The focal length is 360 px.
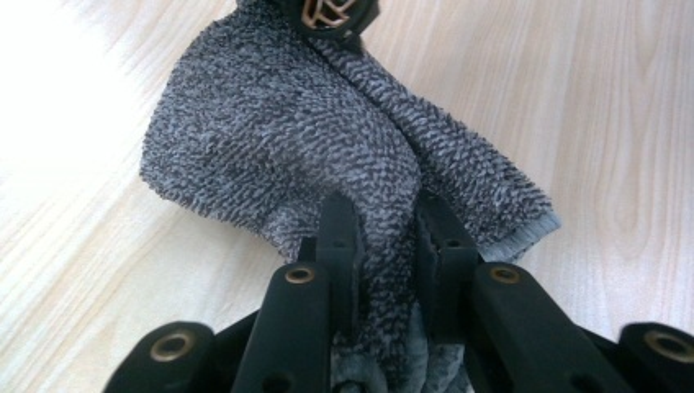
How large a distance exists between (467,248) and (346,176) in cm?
3.3

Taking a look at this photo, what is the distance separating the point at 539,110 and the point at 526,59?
36 millimetres

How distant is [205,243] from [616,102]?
0.223 m

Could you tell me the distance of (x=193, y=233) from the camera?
15.5cm

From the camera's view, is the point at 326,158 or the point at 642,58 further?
the point at 642,58

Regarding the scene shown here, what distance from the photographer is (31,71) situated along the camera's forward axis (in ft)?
0.627

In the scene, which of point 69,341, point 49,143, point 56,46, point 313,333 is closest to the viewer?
point 313,333

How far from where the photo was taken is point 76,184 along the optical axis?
0.537 ft

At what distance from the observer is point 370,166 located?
0.086 metres

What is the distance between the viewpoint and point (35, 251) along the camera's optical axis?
0.150 metres

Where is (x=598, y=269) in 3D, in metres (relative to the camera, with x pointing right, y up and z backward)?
(0.109, -0.031, -0.153)

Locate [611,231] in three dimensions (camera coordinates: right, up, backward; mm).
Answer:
(120, -16, -160)

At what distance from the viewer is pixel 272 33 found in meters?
0.105

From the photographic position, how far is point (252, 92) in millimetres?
98

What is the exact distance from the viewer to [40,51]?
0.197 meters

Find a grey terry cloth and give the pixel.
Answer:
[279,140]

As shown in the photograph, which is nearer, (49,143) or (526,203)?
(526,203)

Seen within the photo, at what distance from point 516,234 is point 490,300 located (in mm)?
38

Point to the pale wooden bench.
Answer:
[606,123]
